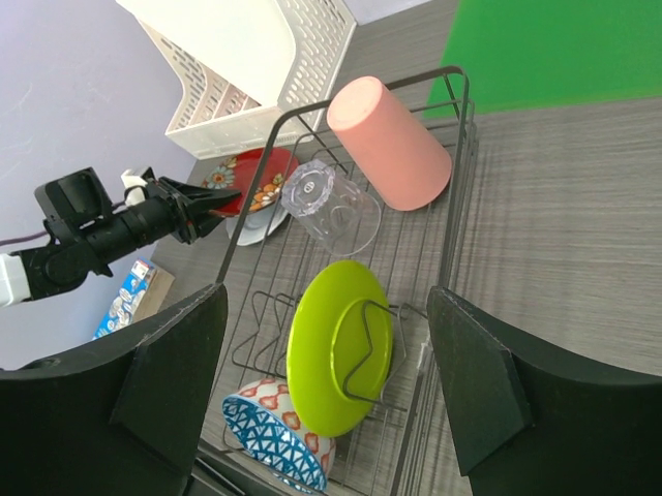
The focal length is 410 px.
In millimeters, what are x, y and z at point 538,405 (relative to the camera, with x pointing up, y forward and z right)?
(-28, 70, 36)

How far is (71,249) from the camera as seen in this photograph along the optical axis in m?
0.468

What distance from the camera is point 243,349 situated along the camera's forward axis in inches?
21.12

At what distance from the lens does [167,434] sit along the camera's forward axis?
3.84 inches

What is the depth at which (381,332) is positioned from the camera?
0.366 m

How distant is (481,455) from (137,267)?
30.38 inches

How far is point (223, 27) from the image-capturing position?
57.3 cm

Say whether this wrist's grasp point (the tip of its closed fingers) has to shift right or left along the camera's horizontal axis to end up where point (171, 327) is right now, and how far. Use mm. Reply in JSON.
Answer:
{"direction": "left", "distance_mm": 37}

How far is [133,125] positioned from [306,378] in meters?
0.687

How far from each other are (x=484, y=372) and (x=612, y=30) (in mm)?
475

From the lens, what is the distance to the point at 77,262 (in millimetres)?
470

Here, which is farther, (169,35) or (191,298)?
(169,35)

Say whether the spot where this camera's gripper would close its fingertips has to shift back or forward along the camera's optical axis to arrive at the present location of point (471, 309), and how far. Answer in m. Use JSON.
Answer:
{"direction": "back", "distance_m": 0.033}

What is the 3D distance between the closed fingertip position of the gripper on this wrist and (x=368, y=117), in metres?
0.238

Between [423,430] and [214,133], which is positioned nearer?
[423,430]

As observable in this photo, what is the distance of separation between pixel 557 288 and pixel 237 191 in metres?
0.425

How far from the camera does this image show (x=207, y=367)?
128 millimetres

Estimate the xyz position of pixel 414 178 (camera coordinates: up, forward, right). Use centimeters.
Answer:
(6.8, 40.0, 8.1)

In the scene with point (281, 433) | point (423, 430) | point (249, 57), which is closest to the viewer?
point (423, 430)

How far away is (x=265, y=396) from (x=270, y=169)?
35.9cm

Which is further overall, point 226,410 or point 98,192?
point 98,192

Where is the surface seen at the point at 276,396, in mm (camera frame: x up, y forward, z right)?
(-120, 326, -45)

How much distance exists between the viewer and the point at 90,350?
83 mm

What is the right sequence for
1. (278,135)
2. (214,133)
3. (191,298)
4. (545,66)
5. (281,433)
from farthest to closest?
1. (214,133)
2. (278,135)
3. (545,66)
4. (281,433)
5. (191,298)

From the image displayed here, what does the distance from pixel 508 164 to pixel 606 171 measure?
0.089 meters

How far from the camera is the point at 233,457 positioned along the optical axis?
47.1 centimetres

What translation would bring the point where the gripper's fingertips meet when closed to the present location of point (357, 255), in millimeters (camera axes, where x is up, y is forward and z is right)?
(8, 340, 33)
